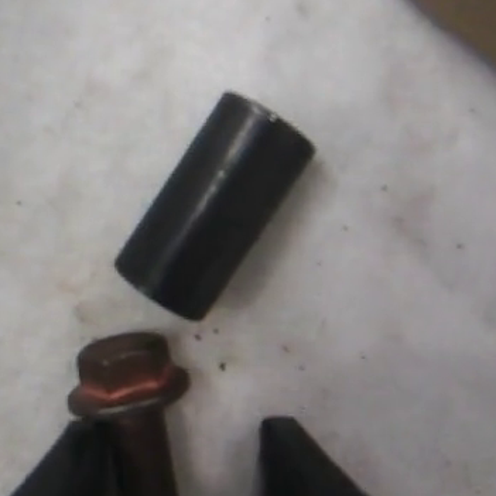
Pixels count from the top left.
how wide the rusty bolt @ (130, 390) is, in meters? roughly 0.017 meters
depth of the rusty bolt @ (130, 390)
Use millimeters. roughly 108 millimeters
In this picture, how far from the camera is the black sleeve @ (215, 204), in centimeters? roughly 10.5 centimeters
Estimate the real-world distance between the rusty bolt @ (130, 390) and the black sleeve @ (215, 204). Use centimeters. roughly 3.2 centimeters
